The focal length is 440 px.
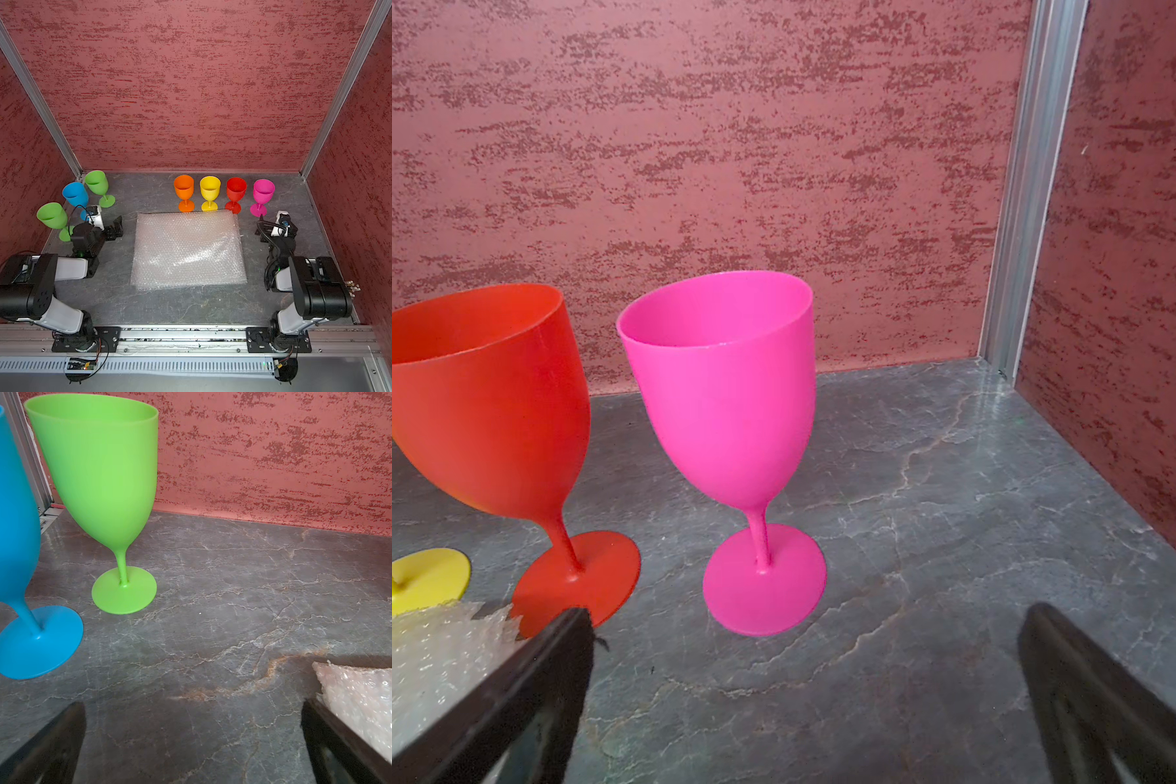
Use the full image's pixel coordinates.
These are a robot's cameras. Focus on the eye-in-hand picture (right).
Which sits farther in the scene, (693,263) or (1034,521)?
(693,263)

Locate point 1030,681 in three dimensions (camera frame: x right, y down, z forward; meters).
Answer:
(0.050, 0.055, 0.089)

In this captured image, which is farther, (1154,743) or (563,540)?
(563,540)

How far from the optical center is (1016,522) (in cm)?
29.5

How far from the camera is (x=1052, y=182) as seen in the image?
41.5cm

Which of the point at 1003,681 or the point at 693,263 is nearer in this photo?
the point at 1003,681

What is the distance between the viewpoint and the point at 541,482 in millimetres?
212

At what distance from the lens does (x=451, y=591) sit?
28.2 centimetres

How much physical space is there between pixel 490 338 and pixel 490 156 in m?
0.247

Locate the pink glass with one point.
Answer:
(727, 408)

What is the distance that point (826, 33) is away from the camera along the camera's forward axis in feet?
1.213

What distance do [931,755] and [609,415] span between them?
14.44 inches

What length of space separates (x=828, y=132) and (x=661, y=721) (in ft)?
1.403

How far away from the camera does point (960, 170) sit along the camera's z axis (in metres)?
0.432

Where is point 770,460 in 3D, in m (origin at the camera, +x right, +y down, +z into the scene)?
(-0.006, 0.027, 0.192)

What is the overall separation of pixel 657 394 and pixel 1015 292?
0.432 m

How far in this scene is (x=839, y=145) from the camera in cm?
41.0

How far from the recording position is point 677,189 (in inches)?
16.32
